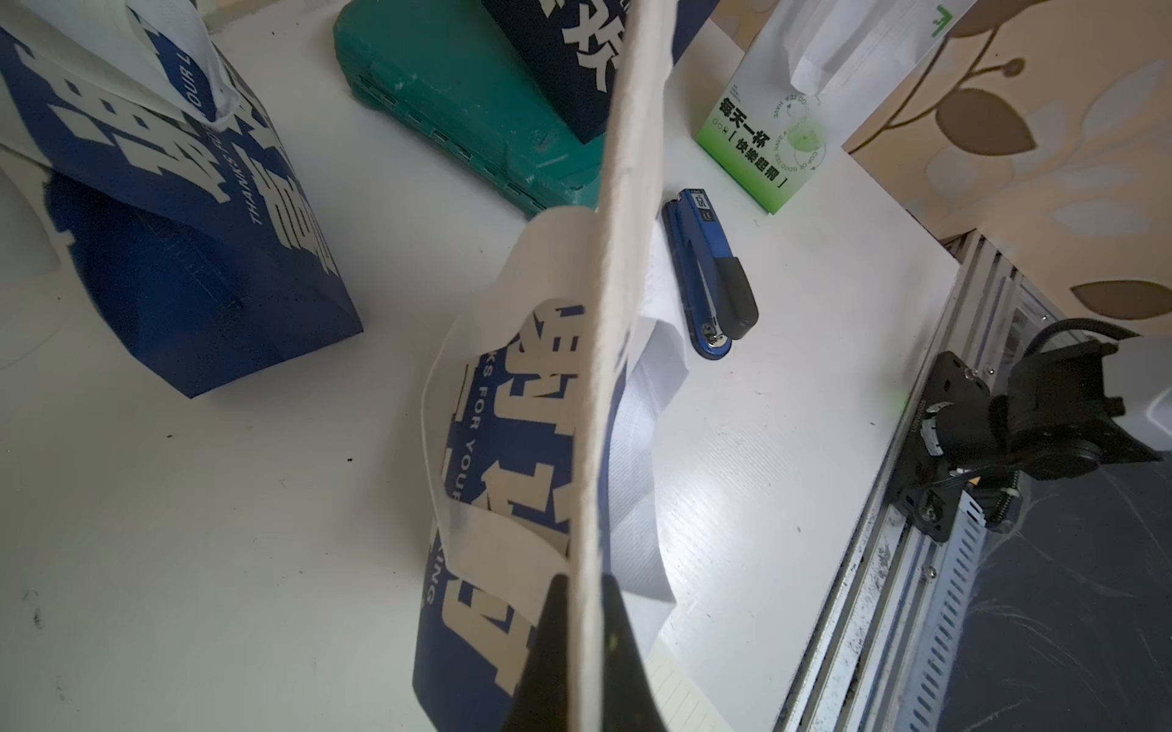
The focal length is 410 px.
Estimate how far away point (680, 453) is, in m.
0.355
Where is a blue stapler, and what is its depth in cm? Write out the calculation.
Location: (714, 283)
Edges: (678, 280), (740, 263)
Apparent size = √((740 − 678)² + (280 − 263)²) = 64 px
Actual size ≈ 5.8 cm
Distance = focal length × actual size ÷ apparent size = 410 × 5.8 ÷ 64 = 37.2 cm
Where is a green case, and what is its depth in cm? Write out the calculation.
Location: (429, 59)
Edges: (442, 147), (511, 46)
Apparent size = √((511 − 442)² + (147 − 46)²) = 122 px
Actual size ≈ 10.1 cm
Distance = focal length × actual size ÷ apparent size = 410 × 10.1 ÷ 122 = 33.9 cm
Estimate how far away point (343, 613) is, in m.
0.263
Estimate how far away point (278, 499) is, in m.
0.270
